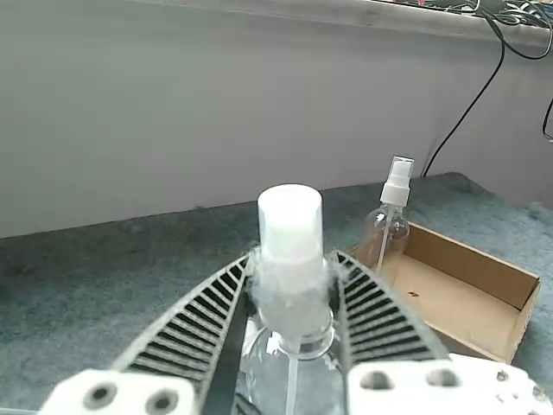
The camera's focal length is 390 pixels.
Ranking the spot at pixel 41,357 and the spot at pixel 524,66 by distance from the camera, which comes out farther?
The spot at pixel 524,66 is more distant.
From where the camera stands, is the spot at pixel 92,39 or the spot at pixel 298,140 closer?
The spot at pixel 92,39 sits closer.
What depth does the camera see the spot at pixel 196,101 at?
Close to 45.2cm.
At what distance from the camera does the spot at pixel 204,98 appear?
Looks like 45.4cm.
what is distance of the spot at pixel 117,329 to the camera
About 32.9cm.
